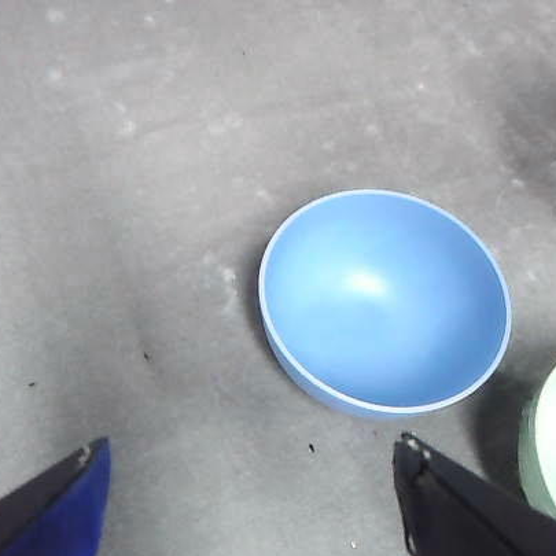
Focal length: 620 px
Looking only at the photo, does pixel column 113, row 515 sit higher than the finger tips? No
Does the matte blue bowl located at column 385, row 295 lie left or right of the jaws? Right
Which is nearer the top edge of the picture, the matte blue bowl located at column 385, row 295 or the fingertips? The matte blue bowl located at column 385, row 295
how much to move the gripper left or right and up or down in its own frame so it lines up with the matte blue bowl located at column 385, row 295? Right: 9.2 cm; down: 5.8 cm
